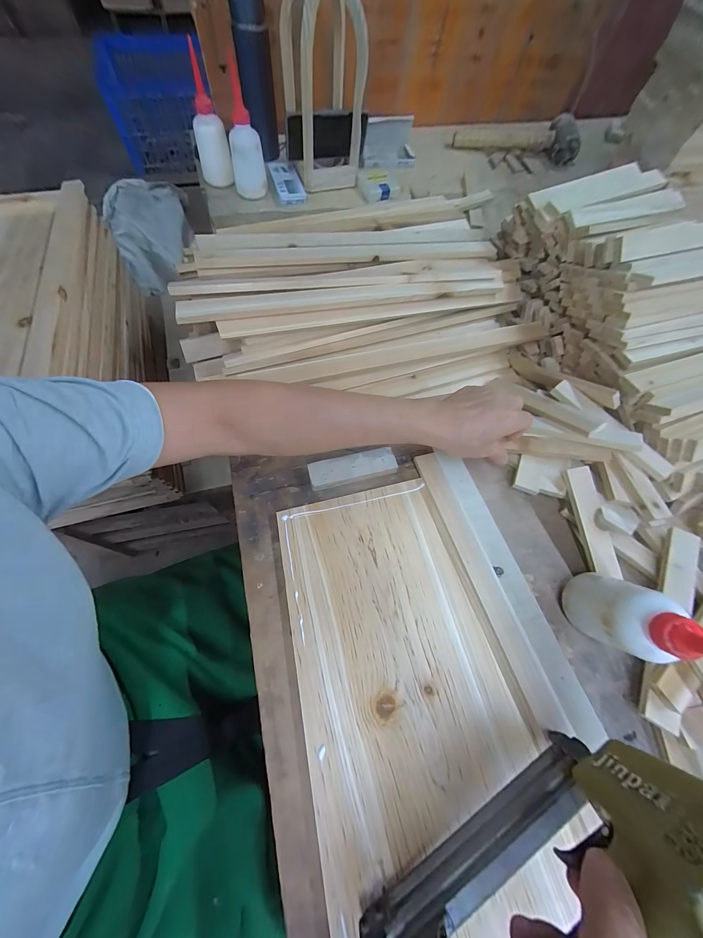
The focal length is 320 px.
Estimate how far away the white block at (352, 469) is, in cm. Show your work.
Edges: (309, 477), (395, 457)
Real size ≈ 10.7 cm
Size in the image = √((395 − 309)² + (477 − 457)²) = 88 px
Depth = focal length × real size / size in the image = 320 × 10.7 / 88 = 38.9 cm
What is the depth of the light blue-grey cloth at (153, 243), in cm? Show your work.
Edges: (147, 180), (147, 292)
Real size ≈ 32.7 cm
Size in the image = 292 − 180 = 112 px
Depth = focal length × real size / size in the image = 320 × 32.7 / 112 = 93.4 cm
